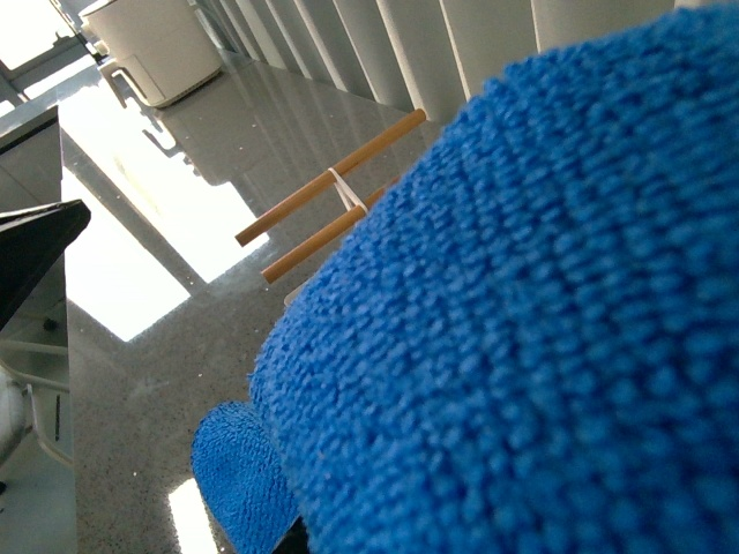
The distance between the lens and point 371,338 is 6.3 cm.
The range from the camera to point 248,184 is 81.8 cm.
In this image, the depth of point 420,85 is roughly 68.1 cm.
